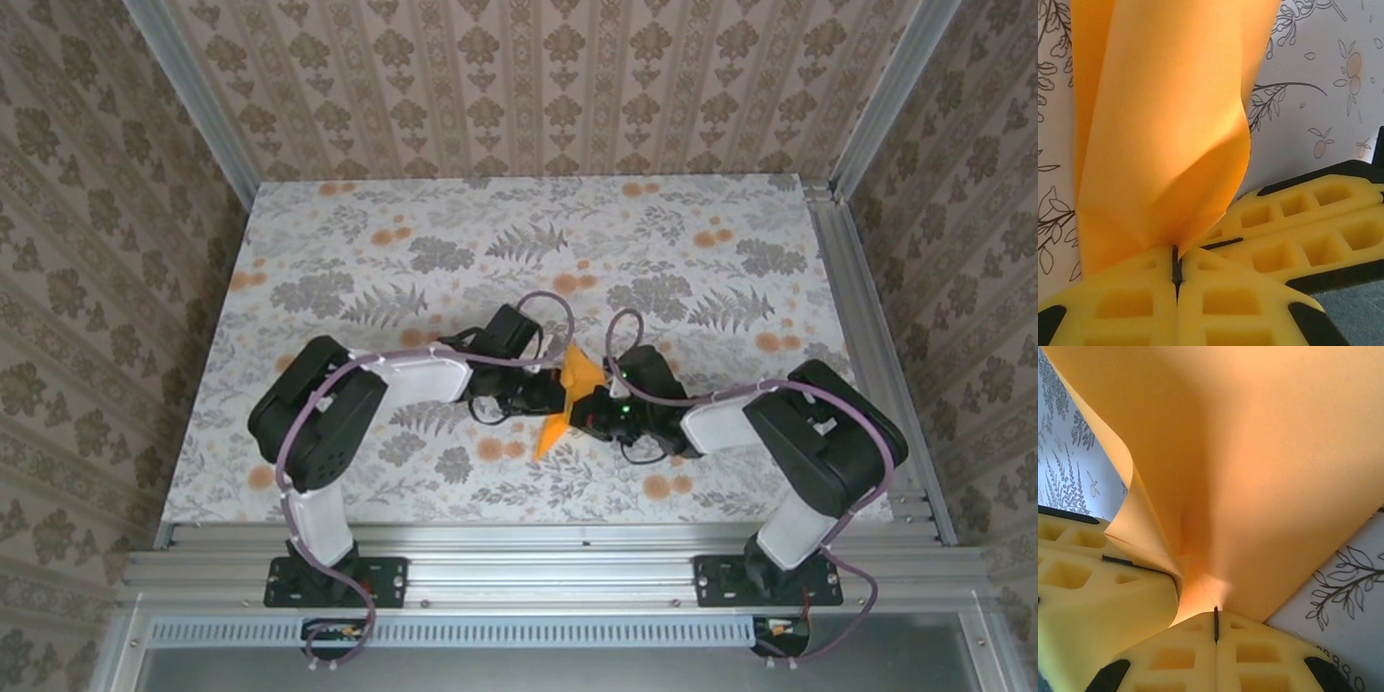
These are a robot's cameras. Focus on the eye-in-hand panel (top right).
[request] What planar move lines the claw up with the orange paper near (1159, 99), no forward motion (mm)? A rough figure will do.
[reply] 4 to the left / 46 up
